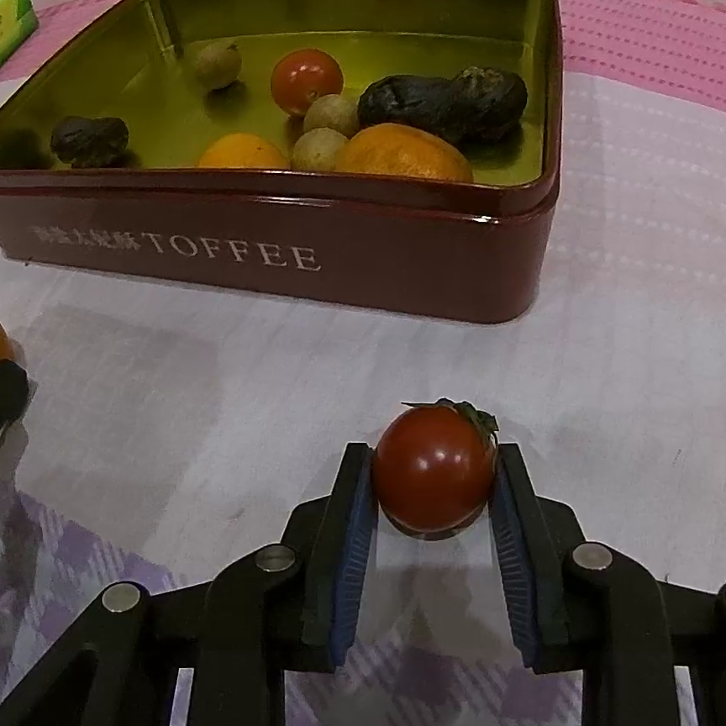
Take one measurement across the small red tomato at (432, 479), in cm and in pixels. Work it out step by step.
Real span ≈ 3.1 cm
Edges: (427, 540), (439, 399)
Span in the image = √((439 − 427)² + (540 − 399)²) = 142 px
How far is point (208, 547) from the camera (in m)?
0.11
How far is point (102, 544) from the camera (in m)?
0.11
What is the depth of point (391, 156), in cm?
13.5
